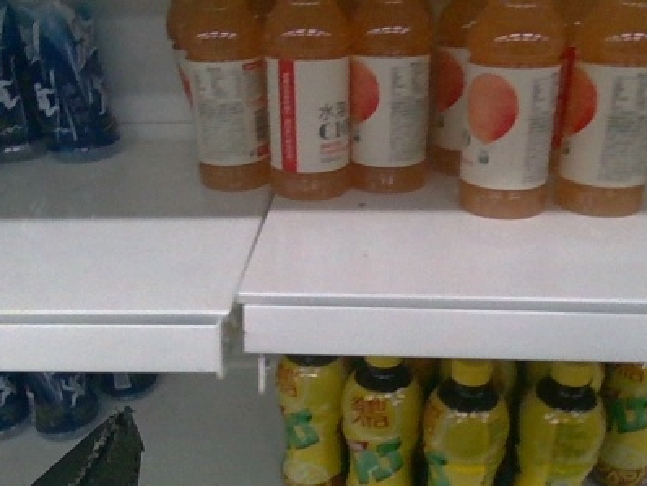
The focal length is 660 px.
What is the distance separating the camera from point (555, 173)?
1.654 ft

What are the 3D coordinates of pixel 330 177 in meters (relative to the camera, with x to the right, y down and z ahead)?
(0.006, -0.049, 0.508)

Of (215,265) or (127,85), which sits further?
(127,85)

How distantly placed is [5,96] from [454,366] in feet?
1.542

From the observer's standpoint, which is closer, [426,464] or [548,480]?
[548,480]

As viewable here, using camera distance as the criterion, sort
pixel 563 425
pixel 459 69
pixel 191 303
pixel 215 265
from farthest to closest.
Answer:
pixel 459 69 → pixel 563 425 → pixel 215 265 → pixel 191 303

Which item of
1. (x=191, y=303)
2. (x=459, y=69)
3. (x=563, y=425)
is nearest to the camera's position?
(x=191, y=303)

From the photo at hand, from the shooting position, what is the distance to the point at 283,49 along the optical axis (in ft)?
1.553

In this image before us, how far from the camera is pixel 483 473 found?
498 millimetres

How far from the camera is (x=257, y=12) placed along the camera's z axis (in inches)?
20.73

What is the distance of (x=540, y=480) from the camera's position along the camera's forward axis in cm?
50.6

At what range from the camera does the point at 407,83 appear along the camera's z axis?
489 mm

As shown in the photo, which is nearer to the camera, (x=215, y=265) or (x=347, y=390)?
(x=215, y=265)

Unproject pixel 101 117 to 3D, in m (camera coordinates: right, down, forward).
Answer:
(-0.207, -0.116, 0.628)

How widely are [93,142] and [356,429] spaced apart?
361 mm

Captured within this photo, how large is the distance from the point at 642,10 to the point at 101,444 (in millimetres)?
449

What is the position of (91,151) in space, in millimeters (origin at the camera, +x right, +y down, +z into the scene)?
(-218, -85, 629)

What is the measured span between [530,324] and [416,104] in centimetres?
20.8

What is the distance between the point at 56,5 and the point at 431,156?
34.2 cm

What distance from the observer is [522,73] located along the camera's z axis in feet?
1.403

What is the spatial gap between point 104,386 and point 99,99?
1.088 ft

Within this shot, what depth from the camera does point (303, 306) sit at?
0.374 meters

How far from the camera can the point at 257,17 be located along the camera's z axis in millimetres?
524
